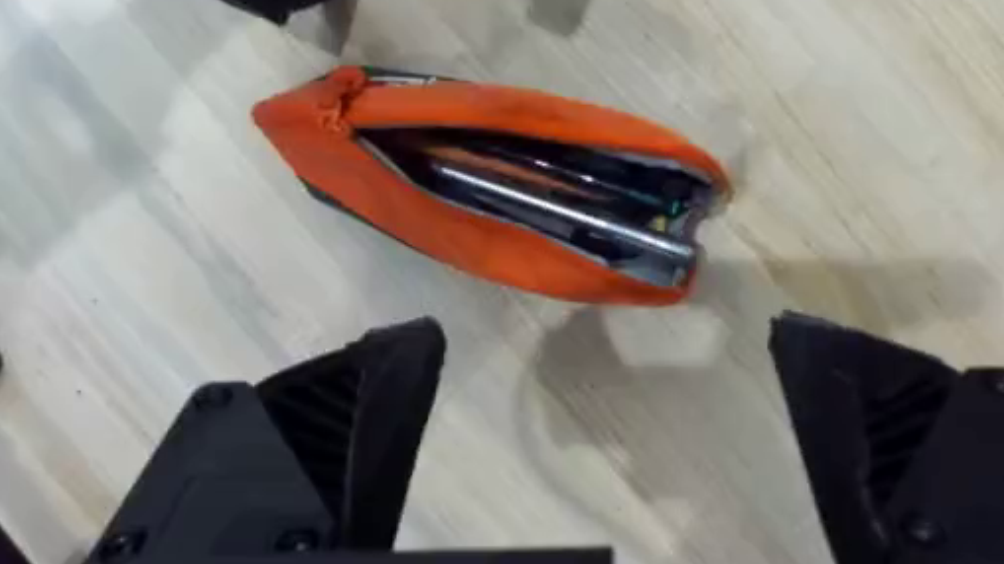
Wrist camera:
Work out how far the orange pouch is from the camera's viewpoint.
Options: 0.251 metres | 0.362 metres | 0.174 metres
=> 0.362 metres
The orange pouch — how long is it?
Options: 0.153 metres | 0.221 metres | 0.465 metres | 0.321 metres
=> 0.221 metres
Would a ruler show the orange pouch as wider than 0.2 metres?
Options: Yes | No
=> No
